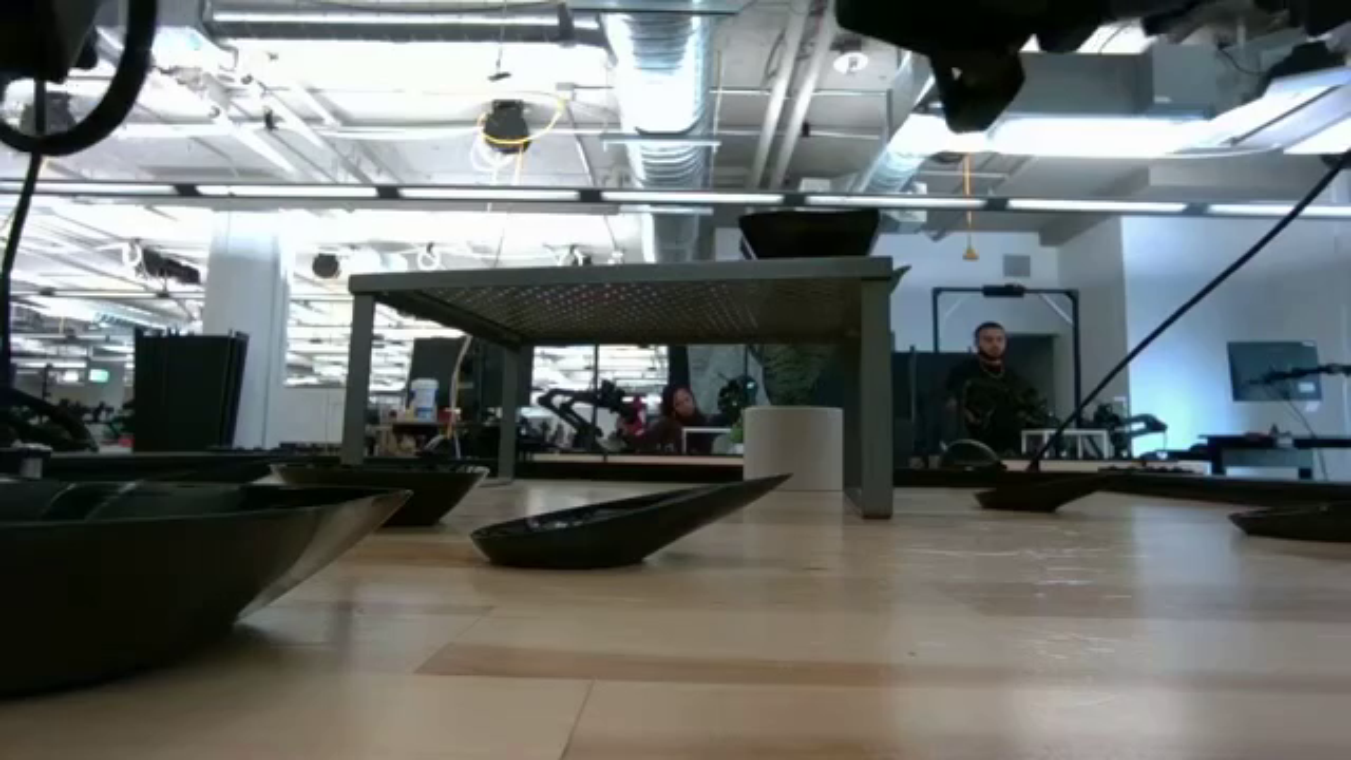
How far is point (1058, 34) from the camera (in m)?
0.29
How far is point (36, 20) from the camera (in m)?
0.18
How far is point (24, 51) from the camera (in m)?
0.19
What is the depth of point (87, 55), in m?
0.20
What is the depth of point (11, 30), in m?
0.18
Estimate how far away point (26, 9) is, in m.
0.18
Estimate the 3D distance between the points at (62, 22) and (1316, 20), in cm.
45.2
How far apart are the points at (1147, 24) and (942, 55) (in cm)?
9.0
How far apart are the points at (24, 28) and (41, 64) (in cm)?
0.9
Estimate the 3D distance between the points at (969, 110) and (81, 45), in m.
0.35
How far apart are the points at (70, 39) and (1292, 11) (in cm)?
48.2
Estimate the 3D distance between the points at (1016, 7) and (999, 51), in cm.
2.9
